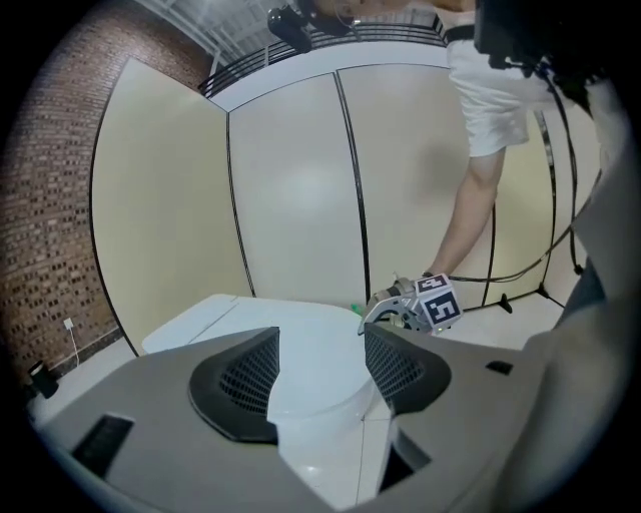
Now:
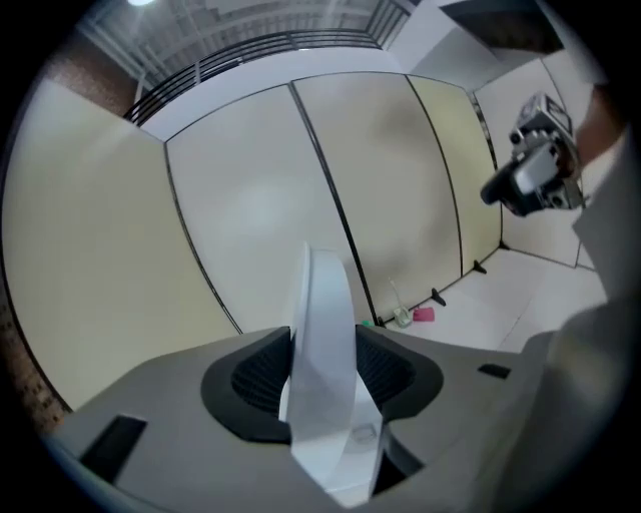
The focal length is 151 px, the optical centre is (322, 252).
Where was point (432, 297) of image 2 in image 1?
hidden
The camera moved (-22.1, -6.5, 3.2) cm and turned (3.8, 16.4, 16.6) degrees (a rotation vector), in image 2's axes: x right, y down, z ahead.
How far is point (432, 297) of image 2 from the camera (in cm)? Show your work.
Match in image 1: hidden, so can't triangulate
Depth by eye ≈ 101.2 cm
